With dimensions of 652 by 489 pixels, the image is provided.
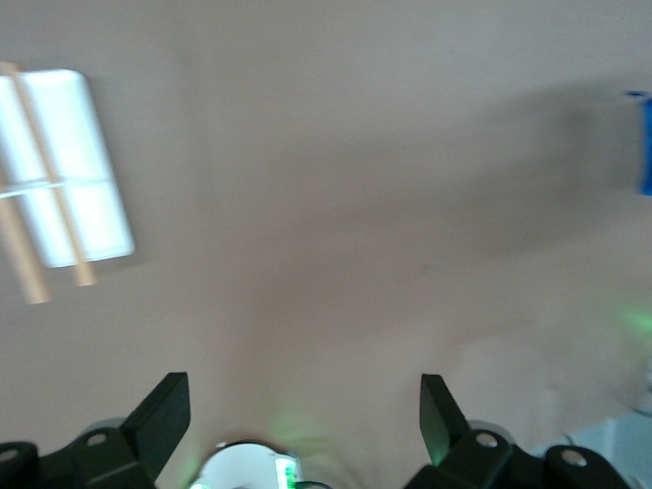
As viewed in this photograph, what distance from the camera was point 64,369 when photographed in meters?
0.585

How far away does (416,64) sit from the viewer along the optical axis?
57.9 centimetres

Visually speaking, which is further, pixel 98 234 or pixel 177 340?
pixel 177 340

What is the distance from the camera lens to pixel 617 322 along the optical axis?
846 mm

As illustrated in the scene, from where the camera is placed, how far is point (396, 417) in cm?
77.1

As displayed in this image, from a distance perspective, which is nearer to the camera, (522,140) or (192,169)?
(192,169)

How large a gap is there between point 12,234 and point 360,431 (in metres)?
0.640

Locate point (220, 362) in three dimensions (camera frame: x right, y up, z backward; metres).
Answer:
(-0.178, -0.185, -0.644)

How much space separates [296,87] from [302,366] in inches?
17.71

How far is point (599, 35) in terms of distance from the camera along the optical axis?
637mm

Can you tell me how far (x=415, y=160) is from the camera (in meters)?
0.623

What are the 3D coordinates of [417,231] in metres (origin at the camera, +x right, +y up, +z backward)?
(0.147, 0.029, -0.662)

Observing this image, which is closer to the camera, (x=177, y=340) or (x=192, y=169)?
(x=192, y=169)

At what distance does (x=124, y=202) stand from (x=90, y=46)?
0.193 m

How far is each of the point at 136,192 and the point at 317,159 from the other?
0.844 ft

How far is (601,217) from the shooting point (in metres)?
0.750

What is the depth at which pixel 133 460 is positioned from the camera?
0.316 ft
